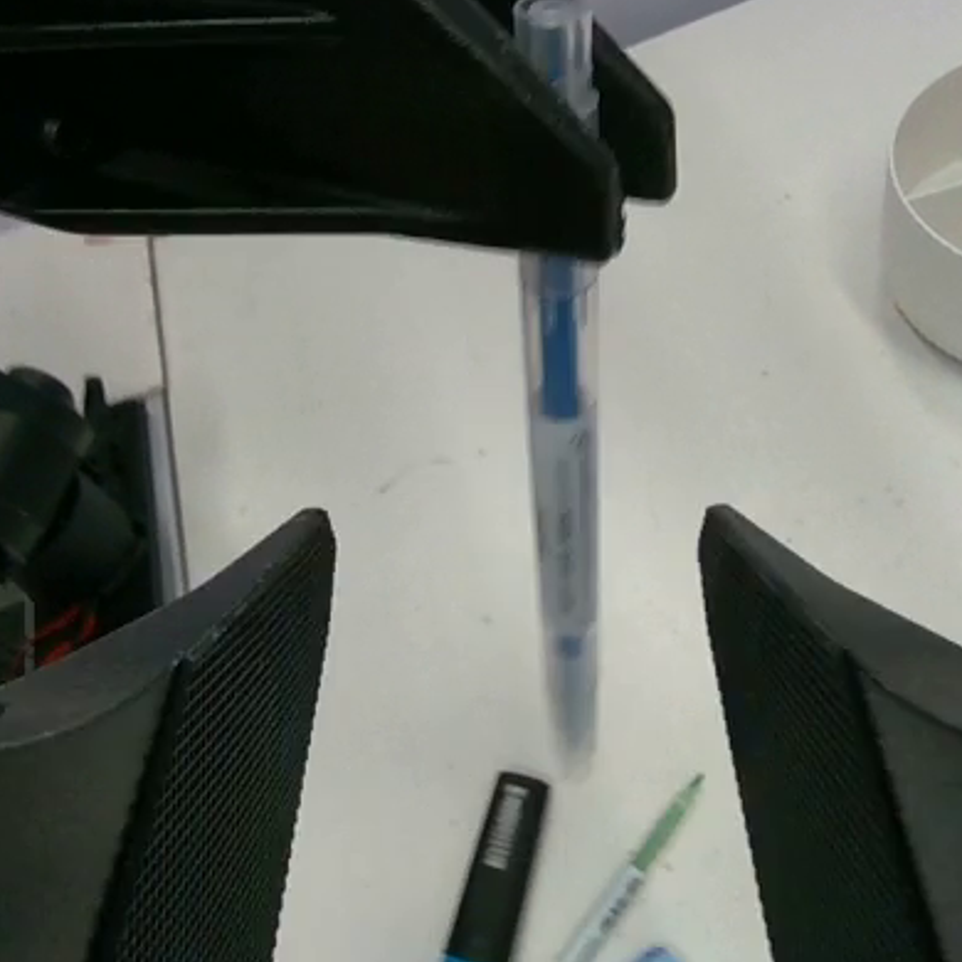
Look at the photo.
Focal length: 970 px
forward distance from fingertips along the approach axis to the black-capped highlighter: 29 mm
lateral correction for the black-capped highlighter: Left
